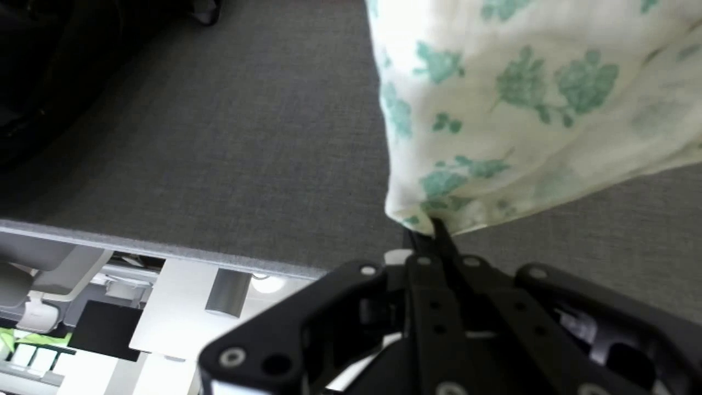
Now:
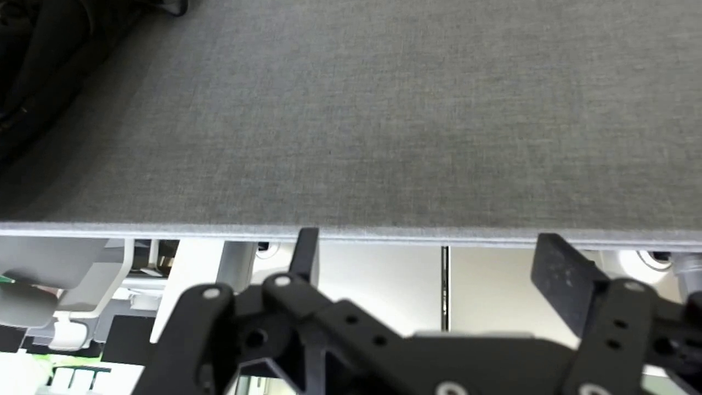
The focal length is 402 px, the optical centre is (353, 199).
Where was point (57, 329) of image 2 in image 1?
[27, 308]
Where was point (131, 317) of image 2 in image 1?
[105, 304]
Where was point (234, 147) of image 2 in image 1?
[252, 173]
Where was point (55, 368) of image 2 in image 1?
[17, 344]
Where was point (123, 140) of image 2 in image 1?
[136, 148]
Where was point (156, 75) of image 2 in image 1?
[178, 85]
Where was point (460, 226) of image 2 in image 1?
hidden
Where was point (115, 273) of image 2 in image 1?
[95, 259]
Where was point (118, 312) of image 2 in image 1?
[92, 297]
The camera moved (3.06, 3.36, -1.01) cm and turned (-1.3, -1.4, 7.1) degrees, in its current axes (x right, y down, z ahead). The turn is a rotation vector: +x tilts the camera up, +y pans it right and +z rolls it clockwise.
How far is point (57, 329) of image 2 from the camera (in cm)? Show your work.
In image 1: (27, 308)
Lens distortion: small
With the camera's turn undone = (27, 308) rotated by (1.3, 1.4, -7.1) degrees = (60, 334)
Parallax in y = 334 − 329 = 5 px, too small to triangulate
Depth by eye ≈ 290.2 cm
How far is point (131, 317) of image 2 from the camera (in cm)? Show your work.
In image 1: (105, 304)
Lens distortion: small
With the camera's turn undone = (105, 304) rotated by (1.3, 1.4, -7.1) degrees = (134, 321)
Parallax in y = 321 − 317 = 4 px, too small to triangulate
Depth by eye ≈ 347.7 cm
